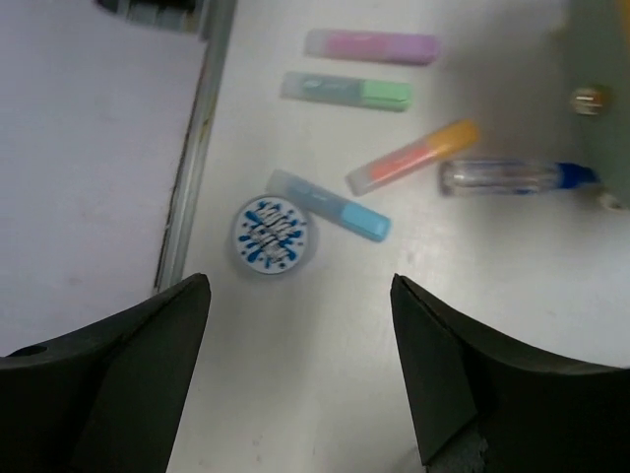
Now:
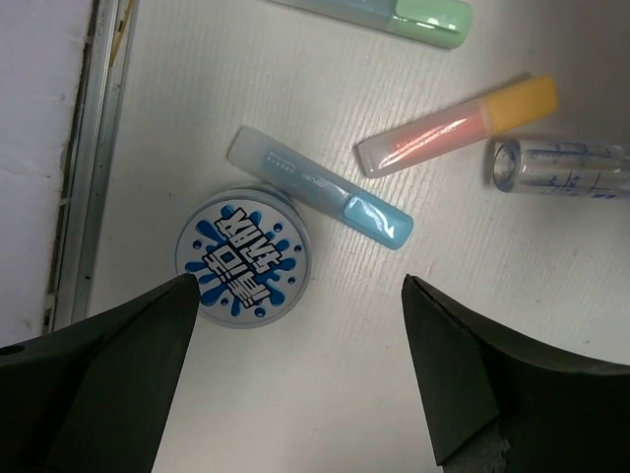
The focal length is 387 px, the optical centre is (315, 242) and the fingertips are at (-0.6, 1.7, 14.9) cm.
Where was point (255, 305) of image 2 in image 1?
[279, 261]
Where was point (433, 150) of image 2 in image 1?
[399, 173]
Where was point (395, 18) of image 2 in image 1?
[364, 98]
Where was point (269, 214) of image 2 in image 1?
[286, 205]
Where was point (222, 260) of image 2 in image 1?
[259, 233]
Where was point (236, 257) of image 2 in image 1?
[267, 231]
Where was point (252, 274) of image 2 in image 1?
[277, 241]
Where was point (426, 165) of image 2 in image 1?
[396, 183]
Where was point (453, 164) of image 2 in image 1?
[414, 181]
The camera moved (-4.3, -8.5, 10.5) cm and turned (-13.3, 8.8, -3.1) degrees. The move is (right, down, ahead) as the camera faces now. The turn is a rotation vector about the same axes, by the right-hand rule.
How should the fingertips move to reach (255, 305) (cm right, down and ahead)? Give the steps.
Same point in image 1: (279, 261)
Lens distortion: small
Corrected for the turn = (279, 261) rotated by (13.3, -8.8, 3.1) degrees = (218, 166)
Shift in y = 166 - 305 = -139 px
Pixels from centre = 166 - 242 = -76 px
Depth = (focal length * move down - pixels from centre * move ahead) / shift = (387 * (-8.5) - (-76) * 10.5) / (-139) = (-3289.5 - (-798)) / (-139) = -2491.5 / (-139) = 17.9 cm
Right of the camera = (x - centre x) * depth / focal length = (255 - 315) * 17.9 / 387 = -2.8 cm
Down from the camera = (y - centre y) * depth / focal length = (305 - 242) * 17.9 / 387 = 2.9 cm
From the fingertips = (right, down, depth) - fingertips = (-2.8, 2.9, 17.9) - (-0.6, 1.7, 14.9) = (-2.2, 1.2, 3.0) cm
Between the fingers? no
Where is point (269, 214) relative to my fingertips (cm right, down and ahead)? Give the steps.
Same point in image 1: (286, 205)
Lens distortion: small
Corrected for the turn = (286, 205) rotated by (13.3, -8.8, 3.1) degrees = (226, 105)
Shift in y = 105 - 214 = -109 px
Pixels from centre = 105 - 242 = -137 px
Depth = (focal length * move down - pixels from centre * move ahead) / shift = (387 * (-8.5) - (-137) * 10.5) / (-109) = (-3289.5 - (-1438.5)) / (-109) = -1851 / (-109) = 17.0 cm
Right of the camera = (x - centre x) * depth / focal length = (269 - 315) * 17.0 / 387 = -2.0 cm
Down from the camera = (y - centre y) * depth / focal length = (214 - 242) * 17.0 / 387 = -1.2 cm
From the fingertips = (right, down, depth) - fingertips = (-2.0, -1.2, 17.0) - (-0.6, 1.7, 14.9) = (-1.4, -2.9, 2.1) cm
Between the fingers? no
